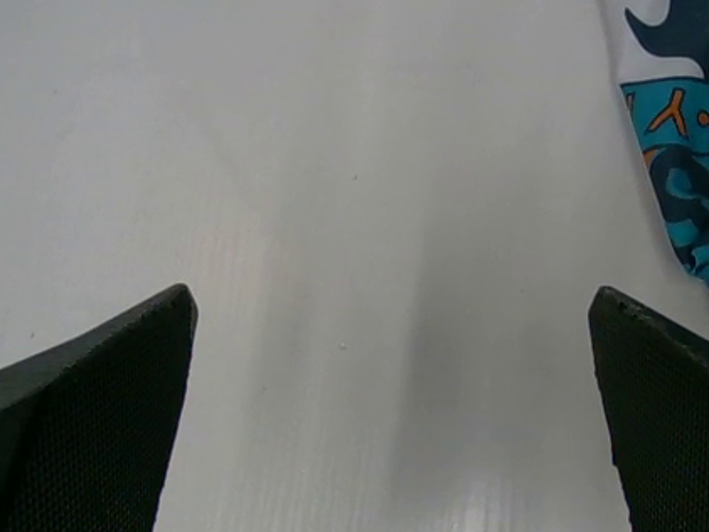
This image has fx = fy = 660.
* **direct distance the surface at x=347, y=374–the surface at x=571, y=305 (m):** 0.10
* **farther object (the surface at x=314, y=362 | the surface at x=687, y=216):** surface at x=314, y=362
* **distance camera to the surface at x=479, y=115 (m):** 0.29
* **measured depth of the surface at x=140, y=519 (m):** 0.12
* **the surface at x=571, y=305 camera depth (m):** 0.26
